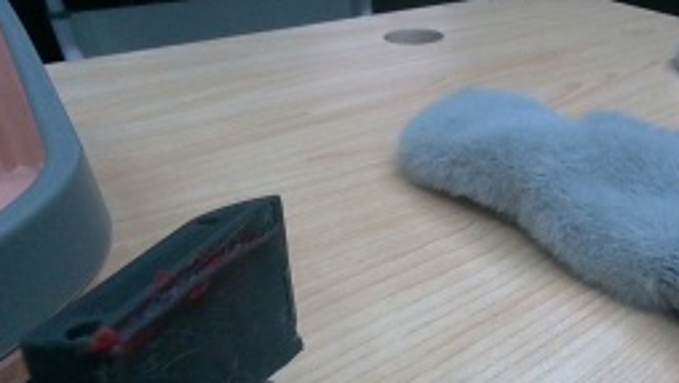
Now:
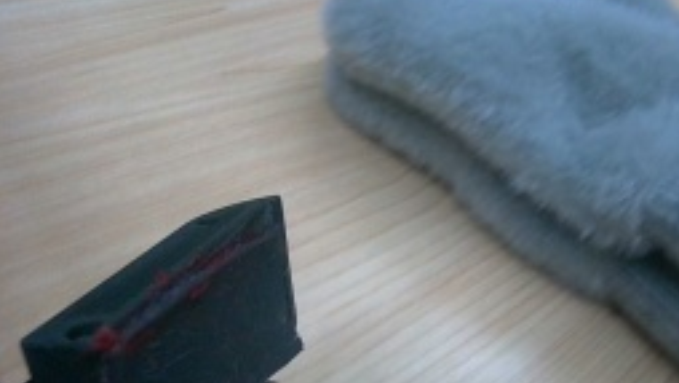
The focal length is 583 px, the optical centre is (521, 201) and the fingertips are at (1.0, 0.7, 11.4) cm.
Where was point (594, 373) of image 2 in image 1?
[660, 371]
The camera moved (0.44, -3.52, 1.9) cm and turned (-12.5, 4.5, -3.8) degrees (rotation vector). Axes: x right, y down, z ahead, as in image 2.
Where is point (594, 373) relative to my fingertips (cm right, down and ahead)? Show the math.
Same point in image 1: (660, 371)
Lens distortion: small
Without the rotation = (660, 371) rotated by (12.5, -4.5, 3.8) degrees = (601, 245)
Shift in y = 245 - 373 = -128 px
Pixels from centre = 245 - 201 = 44 px
Depth = (focal length × move down - pixels from centre × move ahead) / shift = (583 × (-3.52) - 44 × 1.9) / (-128) = (-2052.16 - 83.6) / (-128) = -2135.76 / (-128) = 16.7 cm
Right of the camera = (x - centre x) × depth / focal length = (594 - 521) × 16.7 / 583 = 2.1 cm
Down from the camera = (y - centre y) × depth / focal length = (373 - 201) × 16.7 / 583 = 4.9 cm
From the fingertips = (right, down, depth) - fingertips = (2.1, 4.9, 16.7) - (1.0, 0.7, 11.4) = (1.1, 4.2, 5.3) cm
Would the fingertips close on that exact spot? no
